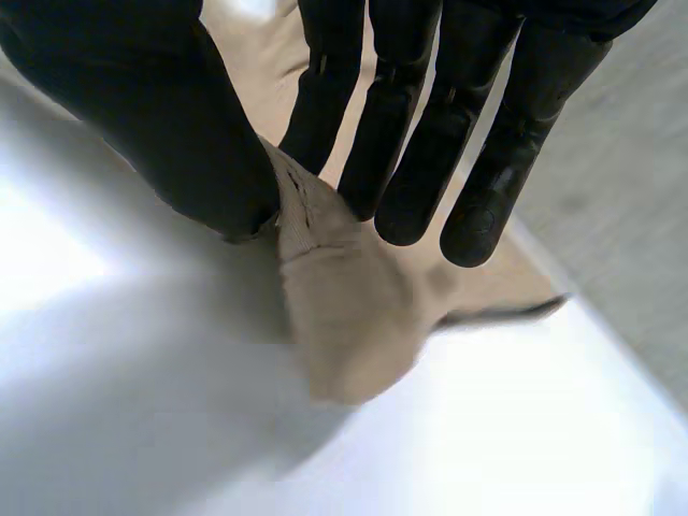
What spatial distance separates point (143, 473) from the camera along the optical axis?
13.0 cm

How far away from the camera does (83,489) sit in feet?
0.39

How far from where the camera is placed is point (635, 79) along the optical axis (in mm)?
482

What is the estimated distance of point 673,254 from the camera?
19.05 inches

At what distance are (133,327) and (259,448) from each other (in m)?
0.07

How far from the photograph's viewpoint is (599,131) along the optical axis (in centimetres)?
51.0

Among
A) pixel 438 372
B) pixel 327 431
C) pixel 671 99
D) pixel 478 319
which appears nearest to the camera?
pixel 327 431

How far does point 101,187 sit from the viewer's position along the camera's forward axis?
0.19 metres

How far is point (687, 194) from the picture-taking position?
469 mm

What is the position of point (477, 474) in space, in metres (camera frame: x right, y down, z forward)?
(0.071, 0.113, 0.216)

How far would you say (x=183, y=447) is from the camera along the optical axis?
5.56 inches

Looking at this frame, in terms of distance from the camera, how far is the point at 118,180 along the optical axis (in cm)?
19.7

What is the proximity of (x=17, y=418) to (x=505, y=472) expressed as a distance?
0.23m

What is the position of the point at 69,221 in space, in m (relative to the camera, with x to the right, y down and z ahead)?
(-0.108, -0.013, 0.168)

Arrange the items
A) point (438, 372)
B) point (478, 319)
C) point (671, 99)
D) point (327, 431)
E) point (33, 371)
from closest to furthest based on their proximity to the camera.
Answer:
point (33, 371)
point (327, 431)
point (438, 372)
point (478, 319)
point (671, 99)

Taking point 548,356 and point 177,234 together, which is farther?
point 548,356

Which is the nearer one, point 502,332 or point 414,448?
point 414,448

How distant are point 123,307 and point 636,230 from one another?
55.7cm

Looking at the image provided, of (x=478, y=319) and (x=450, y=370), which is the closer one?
(x=450, y=370)

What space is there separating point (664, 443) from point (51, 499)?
497mm

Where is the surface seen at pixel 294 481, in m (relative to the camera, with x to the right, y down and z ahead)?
(-0.017, 0.084, 0.157)

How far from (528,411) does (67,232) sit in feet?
0.94

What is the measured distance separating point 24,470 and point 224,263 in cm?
10.9
